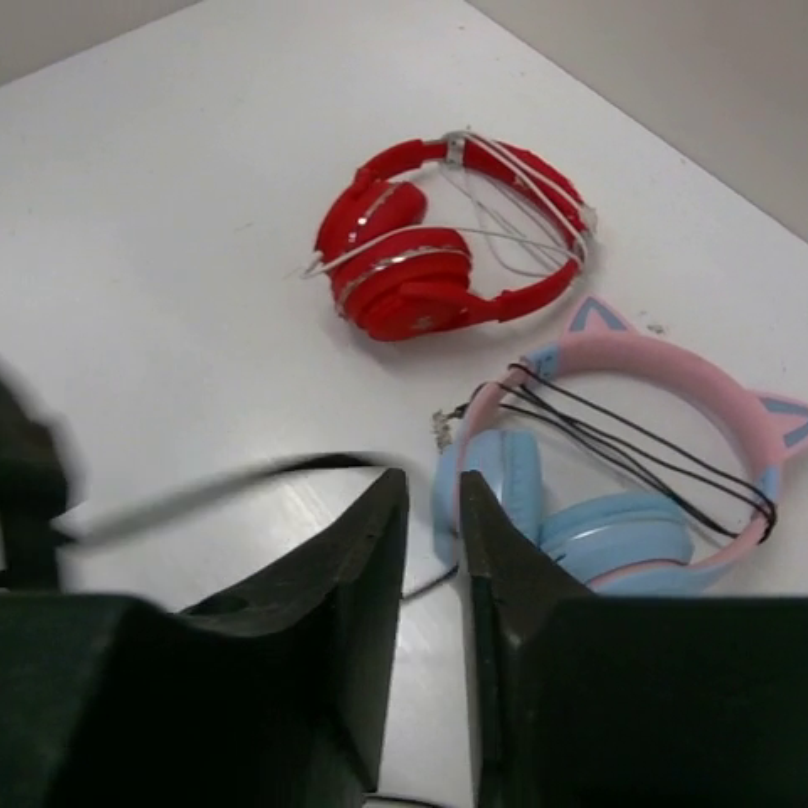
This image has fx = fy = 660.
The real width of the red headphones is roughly 8 inches.
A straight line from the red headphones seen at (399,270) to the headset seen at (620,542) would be 8 inches long.
